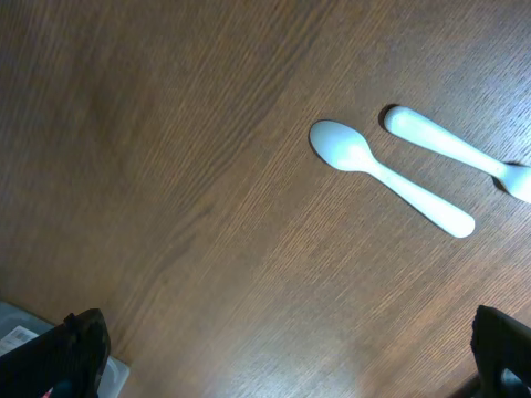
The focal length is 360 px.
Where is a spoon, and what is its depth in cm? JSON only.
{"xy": [340, 144], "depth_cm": 28.2}
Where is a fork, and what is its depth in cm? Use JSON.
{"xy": [529, 184], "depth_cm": 27.7}
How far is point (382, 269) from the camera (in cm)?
32.7
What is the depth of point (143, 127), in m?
0.30
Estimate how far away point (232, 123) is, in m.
0.30
